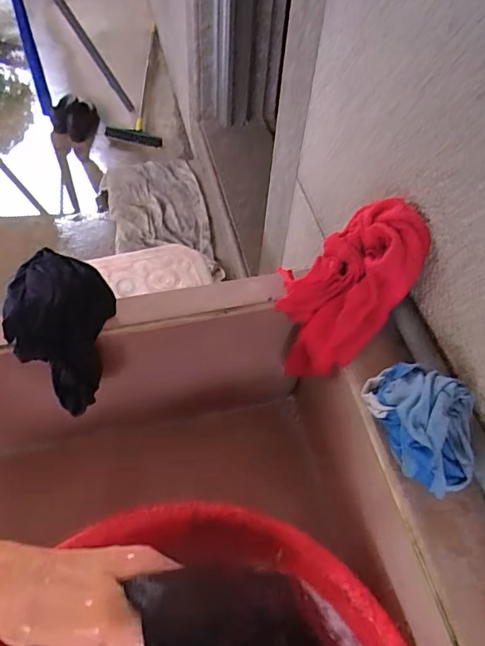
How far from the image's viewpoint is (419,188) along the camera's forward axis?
0.432 metres

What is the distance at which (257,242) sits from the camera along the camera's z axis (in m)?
1.348

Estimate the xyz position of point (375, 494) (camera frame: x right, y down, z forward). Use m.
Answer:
(0.122, 0.157, 0.457)

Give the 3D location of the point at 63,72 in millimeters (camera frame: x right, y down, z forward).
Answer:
(-760, -1064, 2122)

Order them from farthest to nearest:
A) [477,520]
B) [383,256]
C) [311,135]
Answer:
[311,135], [383,256], [477,520]

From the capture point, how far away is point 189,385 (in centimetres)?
55.5

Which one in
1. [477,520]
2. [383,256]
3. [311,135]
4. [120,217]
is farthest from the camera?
[120,217]

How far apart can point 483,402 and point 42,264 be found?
378 mm

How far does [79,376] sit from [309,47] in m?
0.536

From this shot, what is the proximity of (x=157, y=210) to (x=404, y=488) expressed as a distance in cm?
128.0

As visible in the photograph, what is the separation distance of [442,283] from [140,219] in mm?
1253

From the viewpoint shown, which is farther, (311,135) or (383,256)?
(311,135)

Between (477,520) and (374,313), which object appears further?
(374,313)

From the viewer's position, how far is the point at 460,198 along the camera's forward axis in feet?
1.251

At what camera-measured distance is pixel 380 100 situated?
481mm

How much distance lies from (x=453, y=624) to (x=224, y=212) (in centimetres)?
135.7

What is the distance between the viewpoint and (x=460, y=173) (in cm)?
38.2

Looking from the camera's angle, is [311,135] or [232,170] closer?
[311,135]

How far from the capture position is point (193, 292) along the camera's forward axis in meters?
0.474

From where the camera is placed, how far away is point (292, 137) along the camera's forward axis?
0.776 metres

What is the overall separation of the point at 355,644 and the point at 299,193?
1.920ft

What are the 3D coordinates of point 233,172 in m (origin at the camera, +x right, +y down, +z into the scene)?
(-0.027, -0.468, 1.550)

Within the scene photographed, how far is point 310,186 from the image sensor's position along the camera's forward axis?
2.362ft
